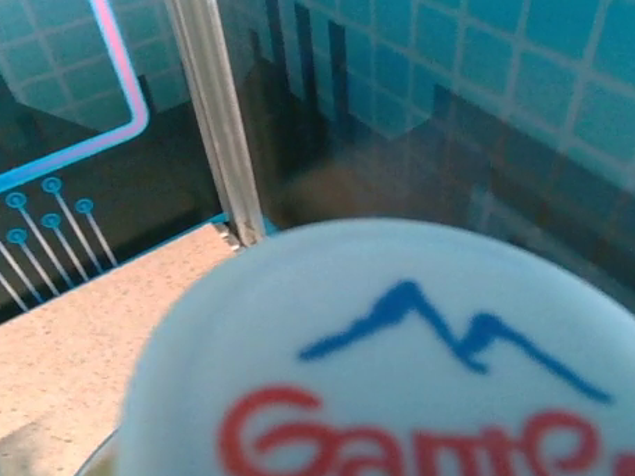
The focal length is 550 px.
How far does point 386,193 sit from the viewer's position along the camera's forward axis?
0.43 m

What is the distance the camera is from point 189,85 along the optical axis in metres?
0.60

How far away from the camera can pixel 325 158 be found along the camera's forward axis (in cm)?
49.2

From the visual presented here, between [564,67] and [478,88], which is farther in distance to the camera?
[478,88]

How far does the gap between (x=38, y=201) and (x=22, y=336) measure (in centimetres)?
14.8

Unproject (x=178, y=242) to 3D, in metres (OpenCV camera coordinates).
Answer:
(-0.170, 0.006, 0.677)

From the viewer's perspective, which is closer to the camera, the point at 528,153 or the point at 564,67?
the point at 564,67

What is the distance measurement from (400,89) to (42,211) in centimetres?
41.4

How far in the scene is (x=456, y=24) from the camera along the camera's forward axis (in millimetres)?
290

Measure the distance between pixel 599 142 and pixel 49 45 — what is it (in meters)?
0.46

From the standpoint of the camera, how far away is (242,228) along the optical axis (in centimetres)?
70.0

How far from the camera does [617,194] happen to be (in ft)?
0.82

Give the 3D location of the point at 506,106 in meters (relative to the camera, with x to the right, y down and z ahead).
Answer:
(0.099, -0.069, 0.285)

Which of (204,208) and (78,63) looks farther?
(204,208)

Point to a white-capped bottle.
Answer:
(448, 407)

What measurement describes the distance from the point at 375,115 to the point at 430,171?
60 mm

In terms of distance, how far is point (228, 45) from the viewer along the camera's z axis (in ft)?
1.81

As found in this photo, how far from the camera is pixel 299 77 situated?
463 millimetres
